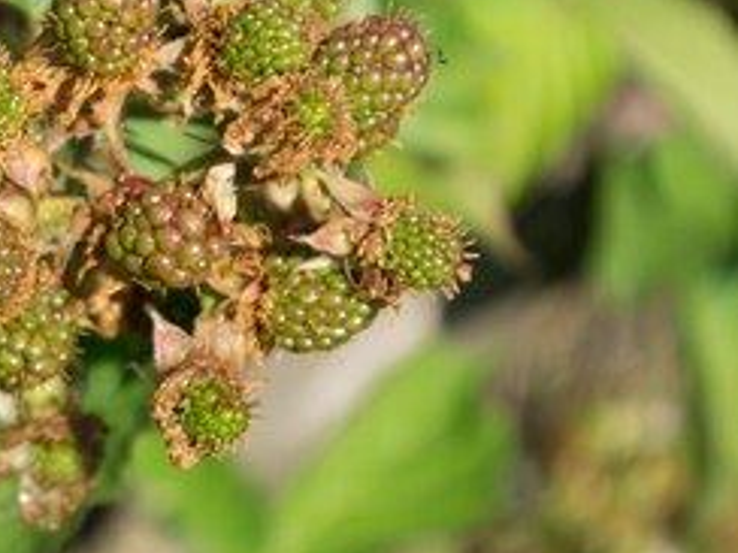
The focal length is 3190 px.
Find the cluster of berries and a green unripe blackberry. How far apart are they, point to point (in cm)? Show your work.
Cluster of berries: pixel (77, 113), depth ≈ 34.3 cm
Green unripe blackberry: pixel (376, 71), depth ≈ 34.1 cm
Offset across the image ≈ 3.2 cm
Depth offset = 34.3 - 34.1 = 0.2 cm
Total distance = sqrt(offset across the image^2 + depth offset^2) = sqrt(3.2^2 + 0.2^2) = 3.2 cm
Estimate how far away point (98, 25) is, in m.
0.336
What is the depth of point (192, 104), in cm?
34.4
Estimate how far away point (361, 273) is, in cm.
34.0
